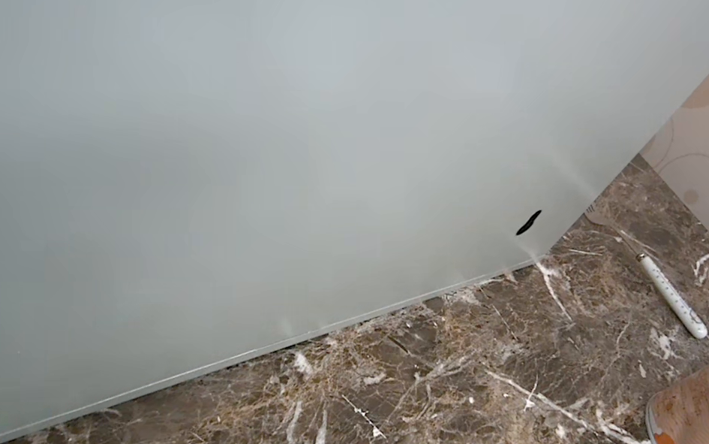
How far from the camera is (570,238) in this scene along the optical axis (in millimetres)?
468

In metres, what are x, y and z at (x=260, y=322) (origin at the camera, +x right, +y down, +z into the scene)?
(-0.048, 0.050, 0.261)

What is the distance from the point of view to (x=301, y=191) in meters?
0.197

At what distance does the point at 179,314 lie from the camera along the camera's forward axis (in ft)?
0.719

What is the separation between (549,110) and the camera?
243 mm

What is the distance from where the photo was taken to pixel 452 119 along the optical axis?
0.210 metres

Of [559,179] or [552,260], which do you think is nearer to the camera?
[559,179]

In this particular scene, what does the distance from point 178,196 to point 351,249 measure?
10.2cm

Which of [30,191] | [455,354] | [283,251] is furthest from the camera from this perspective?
[455,354]

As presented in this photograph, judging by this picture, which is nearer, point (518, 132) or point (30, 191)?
point (30, 191)

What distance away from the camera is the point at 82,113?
0.431ft

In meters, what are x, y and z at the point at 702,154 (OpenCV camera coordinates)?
(0.445, -0.078, 0.636)

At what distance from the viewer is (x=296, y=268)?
0.238 metres

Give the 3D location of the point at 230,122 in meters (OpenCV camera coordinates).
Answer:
(-0.037, -0.027, 0.156)

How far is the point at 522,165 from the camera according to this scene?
27.5 centimetres

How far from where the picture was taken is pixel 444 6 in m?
0.163

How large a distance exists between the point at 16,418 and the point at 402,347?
0.211 meters

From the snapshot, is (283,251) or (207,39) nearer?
(207,39)

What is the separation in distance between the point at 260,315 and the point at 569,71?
181 mm

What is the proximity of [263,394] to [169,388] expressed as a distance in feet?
0.164

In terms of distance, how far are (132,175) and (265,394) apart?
164mm

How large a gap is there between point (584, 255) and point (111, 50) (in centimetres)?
43.5

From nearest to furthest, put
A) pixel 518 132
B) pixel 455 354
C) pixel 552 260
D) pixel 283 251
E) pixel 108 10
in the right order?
1. pixel 108 10
2. pixel 283 251
3. pixel 518 132
4. pixel 455 354
5. pixel 552 260
